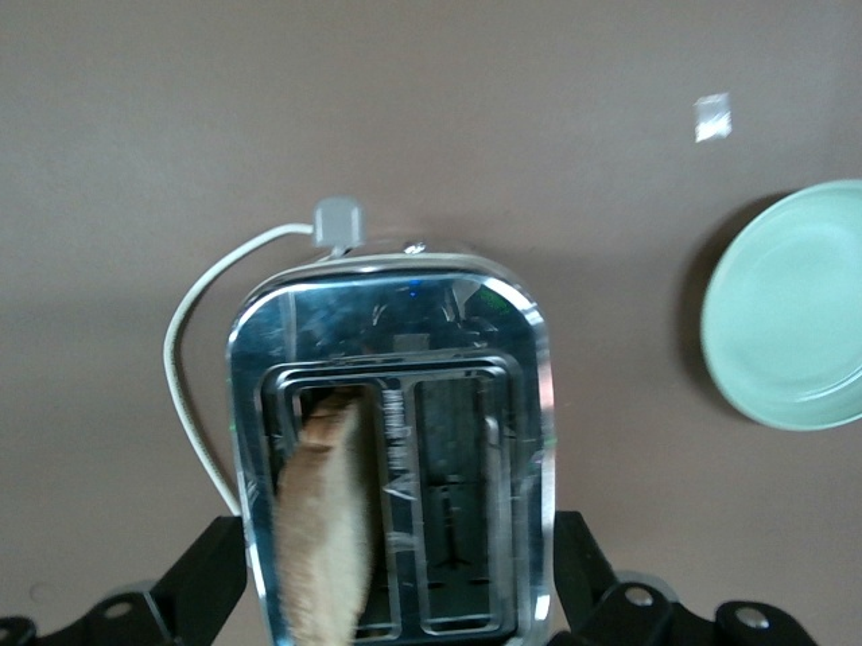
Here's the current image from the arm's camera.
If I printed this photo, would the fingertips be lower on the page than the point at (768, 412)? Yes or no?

Yes.

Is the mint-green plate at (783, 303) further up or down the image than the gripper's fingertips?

Up.

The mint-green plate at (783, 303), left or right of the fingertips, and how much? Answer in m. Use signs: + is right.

+0.294

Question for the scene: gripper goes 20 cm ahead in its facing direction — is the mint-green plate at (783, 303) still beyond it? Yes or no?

Yes.

